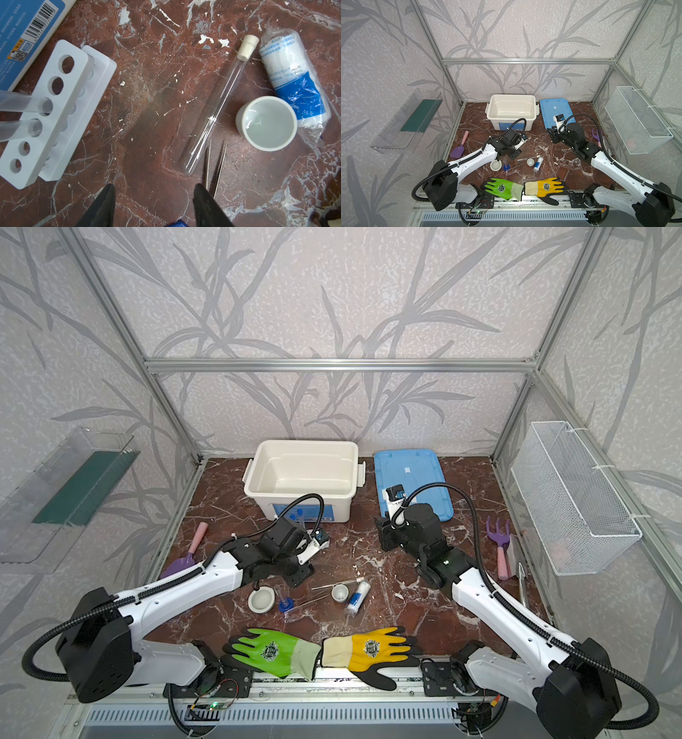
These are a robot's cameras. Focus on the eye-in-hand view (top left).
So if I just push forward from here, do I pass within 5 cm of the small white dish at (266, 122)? No
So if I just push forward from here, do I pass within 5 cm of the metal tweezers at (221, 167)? No
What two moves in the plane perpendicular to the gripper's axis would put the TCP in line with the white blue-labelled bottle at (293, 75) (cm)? 12.9 cm right, 4.4 cm up
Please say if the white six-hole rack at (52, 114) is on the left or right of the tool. Left
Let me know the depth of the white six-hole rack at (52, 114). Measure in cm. 15.1 cm
